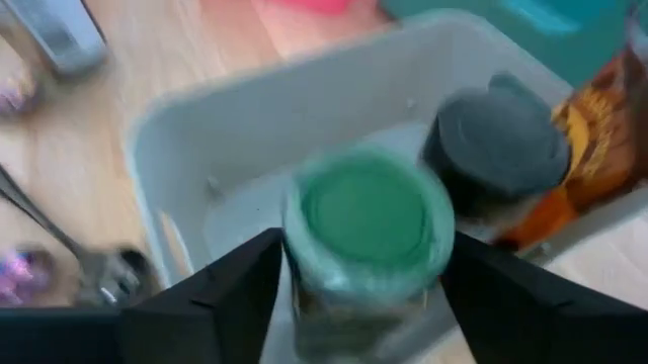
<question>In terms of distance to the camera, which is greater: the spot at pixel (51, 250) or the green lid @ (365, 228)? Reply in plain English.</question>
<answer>In this photo, of the spot at pixel (51, 250) and the green lid @ (365, 228), the more distant one is the spot at pixel (51, 250).</answer>
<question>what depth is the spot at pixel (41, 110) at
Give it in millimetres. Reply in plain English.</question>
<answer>The range from the camera to the spot at pixel (41, 110) is 238mm.</answer>
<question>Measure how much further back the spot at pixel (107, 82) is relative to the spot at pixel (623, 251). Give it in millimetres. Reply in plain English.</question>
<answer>The spot at pixel (107, 82) is more remote from the camera than the spot at pixel (623, 251) by 53mm.</answer>
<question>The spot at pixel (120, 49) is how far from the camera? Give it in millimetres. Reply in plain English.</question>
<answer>The distance from the camera to the spot at pixel (120, 49) is 280mm.</answer>
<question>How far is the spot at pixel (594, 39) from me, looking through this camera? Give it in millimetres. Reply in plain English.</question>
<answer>The spot at pixel (594, 39) lies at roughly 178mm from the camera.</answer>
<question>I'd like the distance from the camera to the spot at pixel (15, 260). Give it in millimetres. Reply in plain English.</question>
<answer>In this image, the depth of the spot at pixel (15, 260) is roughly 162mm.</answer>
